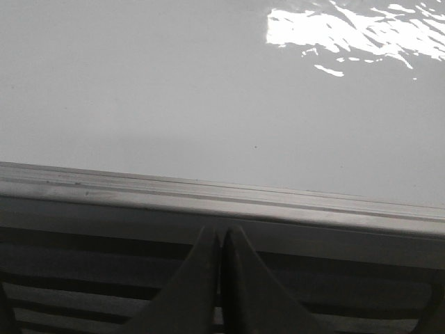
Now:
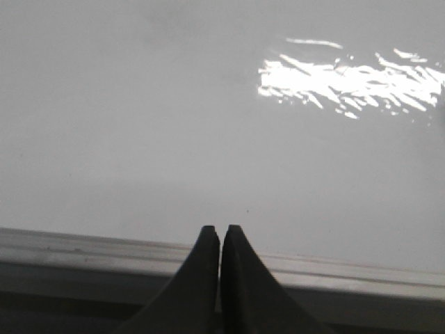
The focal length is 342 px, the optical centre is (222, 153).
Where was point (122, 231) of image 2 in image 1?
[124, 165]
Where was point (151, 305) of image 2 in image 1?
on the gripper
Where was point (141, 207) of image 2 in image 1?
[143, 141]
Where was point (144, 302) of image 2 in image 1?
[149, 235]
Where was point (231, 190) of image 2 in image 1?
[239, 124]
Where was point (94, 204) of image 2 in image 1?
[93, 137]
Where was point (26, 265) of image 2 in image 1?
[26, 198]
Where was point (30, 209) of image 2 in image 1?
[27, 142]
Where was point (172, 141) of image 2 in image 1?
[175, 71]
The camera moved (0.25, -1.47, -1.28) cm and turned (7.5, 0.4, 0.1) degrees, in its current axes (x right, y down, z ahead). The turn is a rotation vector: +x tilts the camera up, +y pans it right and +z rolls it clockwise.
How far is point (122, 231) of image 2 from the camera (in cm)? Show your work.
Same point in image 1: (124, 165)
Lens distortion: small
With the camera's turn undone = (124, 165) rotated by (-7.5, -0.4, -0.1) degrees = (120, 211)
Parallax in y = 211 − 231 = -20 px
Pixels from centre = 211 − 153 = 58 px
Depth = (focal length × move down − pixels from centre × move ahead) ÷ parallax = (342 × (-1.47) − 58 × (-1.28)) ÷ (-20) = (-502.74 − (-74.24)) ÷ (-20) = -428.5 ÷ (-20) = 21.4 cm
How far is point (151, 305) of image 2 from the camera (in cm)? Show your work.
Same point in image 1: it moves with the camera, so can't triangulate
Depth by eye ≈ 7.0 cm
